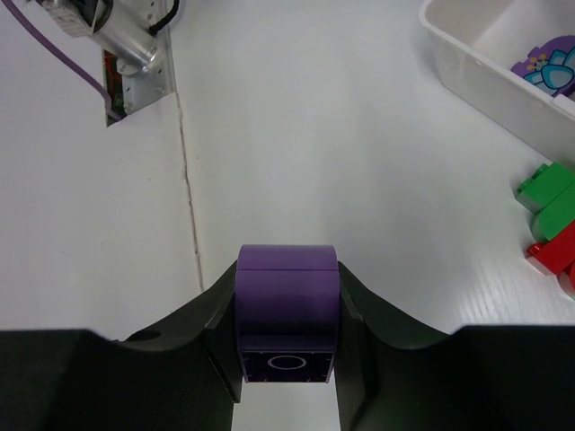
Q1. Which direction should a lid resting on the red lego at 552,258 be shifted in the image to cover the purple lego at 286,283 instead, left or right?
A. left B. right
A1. A

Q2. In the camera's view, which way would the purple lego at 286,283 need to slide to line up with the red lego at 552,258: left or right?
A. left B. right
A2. B

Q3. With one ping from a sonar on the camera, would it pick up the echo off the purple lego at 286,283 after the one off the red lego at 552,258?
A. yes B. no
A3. B

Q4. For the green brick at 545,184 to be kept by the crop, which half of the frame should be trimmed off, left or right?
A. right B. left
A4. B

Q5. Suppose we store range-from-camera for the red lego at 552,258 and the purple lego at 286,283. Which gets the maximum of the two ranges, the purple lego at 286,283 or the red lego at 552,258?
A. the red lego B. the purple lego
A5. A

